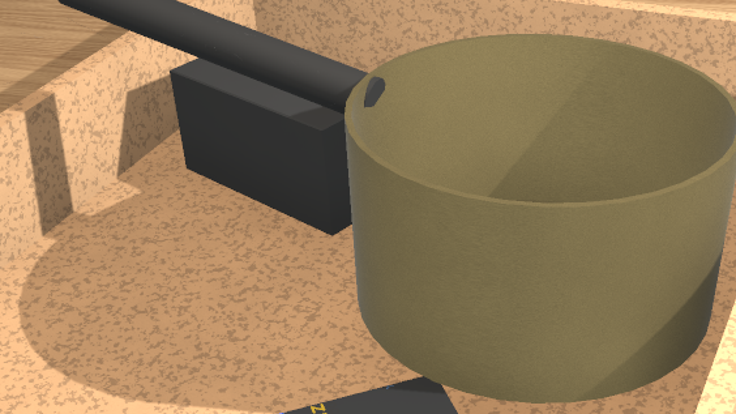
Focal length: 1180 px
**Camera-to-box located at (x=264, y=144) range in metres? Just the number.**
0.648

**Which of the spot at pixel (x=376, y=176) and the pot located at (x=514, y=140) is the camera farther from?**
pot located at (x=514, y=140)

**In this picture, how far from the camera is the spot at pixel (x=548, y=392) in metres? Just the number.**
0.481

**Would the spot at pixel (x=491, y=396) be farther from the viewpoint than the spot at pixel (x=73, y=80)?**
no

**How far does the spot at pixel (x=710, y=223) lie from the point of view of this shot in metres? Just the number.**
0.471

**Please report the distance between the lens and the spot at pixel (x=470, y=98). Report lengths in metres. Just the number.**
0.590

